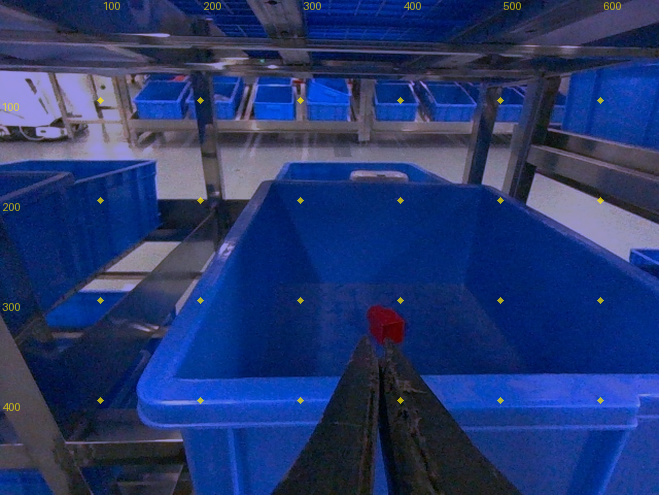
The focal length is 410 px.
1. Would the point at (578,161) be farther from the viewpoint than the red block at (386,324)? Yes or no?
Yes
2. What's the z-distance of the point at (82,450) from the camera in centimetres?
37.7
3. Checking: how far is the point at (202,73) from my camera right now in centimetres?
87.0
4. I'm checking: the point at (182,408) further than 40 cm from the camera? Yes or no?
No
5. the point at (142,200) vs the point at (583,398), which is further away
point at (142,200)
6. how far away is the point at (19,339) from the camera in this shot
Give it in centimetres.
32.5
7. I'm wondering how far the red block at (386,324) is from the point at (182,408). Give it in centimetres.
36.1
